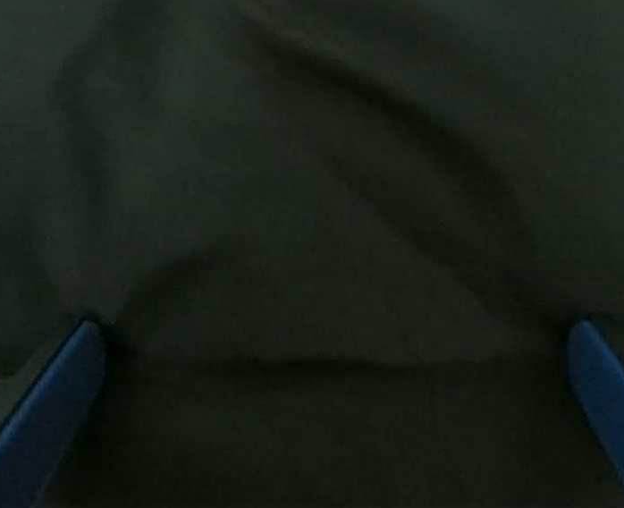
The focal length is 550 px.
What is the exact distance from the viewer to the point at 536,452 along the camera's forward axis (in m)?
0.11

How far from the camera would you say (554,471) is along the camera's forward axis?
106mm

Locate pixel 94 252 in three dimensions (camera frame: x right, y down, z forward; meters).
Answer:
(-0.048, 0.001, 0.116)

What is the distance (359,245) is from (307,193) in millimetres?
15

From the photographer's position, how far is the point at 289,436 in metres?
0.11

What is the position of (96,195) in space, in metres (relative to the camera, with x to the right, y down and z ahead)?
(-0.048, -0.012, 0.116)

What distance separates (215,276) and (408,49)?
0.206ft

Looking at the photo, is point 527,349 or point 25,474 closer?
point 25,474

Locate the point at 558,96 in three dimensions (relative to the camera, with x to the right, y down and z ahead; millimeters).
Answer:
(53, -33, 107)

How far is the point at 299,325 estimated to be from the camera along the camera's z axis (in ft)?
0.37

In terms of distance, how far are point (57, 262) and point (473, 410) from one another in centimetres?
9.7

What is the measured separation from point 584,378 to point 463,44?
0.08m

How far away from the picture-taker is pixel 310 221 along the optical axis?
0.11m

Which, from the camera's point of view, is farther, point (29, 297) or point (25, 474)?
point (29, 297)

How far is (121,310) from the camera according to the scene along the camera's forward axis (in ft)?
0.38

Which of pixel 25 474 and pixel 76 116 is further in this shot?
pixel 76 116

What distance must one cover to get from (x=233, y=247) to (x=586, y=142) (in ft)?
0.26

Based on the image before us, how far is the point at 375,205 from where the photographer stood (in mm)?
113

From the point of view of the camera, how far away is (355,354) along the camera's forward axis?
0.11m

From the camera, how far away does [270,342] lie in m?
0.11

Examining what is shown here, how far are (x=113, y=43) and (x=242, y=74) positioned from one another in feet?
0.11
